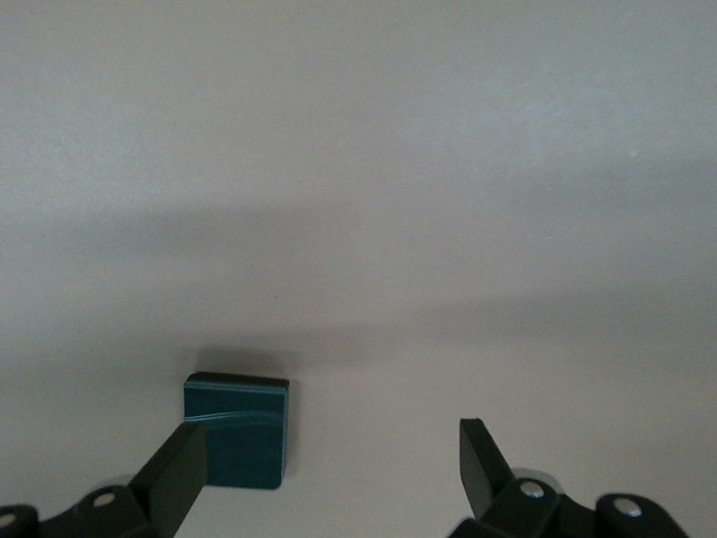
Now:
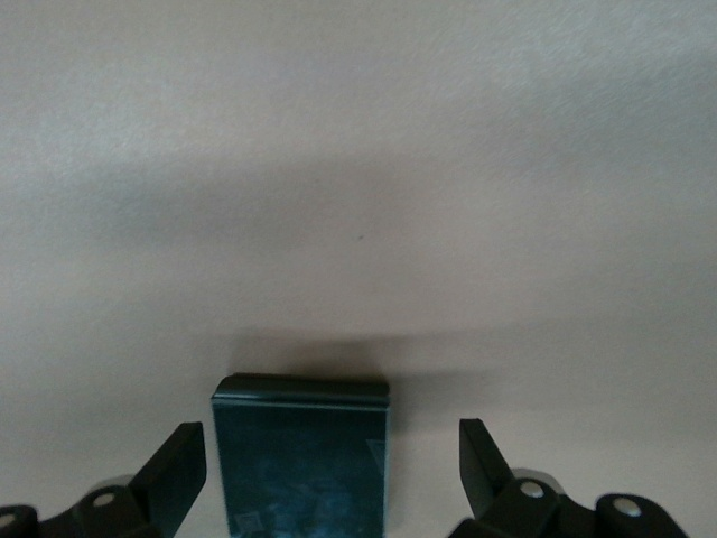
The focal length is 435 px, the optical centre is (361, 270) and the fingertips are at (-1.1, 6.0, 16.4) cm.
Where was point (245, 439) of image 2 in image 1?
[212, 423]
